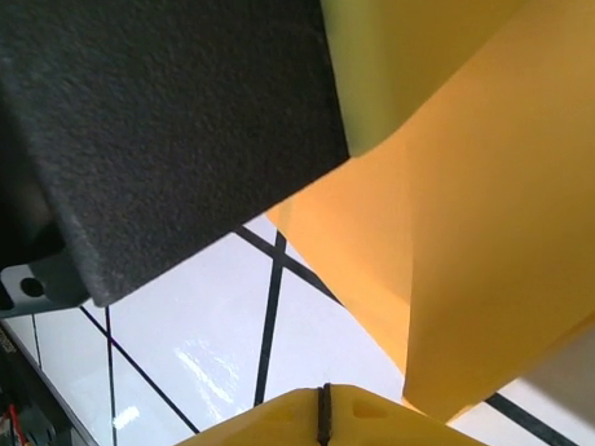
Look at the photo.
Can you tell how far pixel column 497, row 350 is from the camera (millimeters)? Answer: 98 millimeters.
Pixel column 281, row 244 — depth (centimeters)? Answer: I'd estimate 13.6 centimeters.
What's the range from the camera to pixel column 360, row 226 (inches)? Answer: About 4.5 inches from the camera.
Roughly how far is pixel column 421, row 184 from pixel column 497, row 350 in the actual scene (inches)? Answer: roughly 1.4 inches
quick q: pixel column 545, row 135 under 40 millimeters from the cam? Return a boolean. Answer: False
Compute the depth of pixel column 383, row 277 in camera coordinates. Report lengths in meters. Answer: Around 0.114 meters.
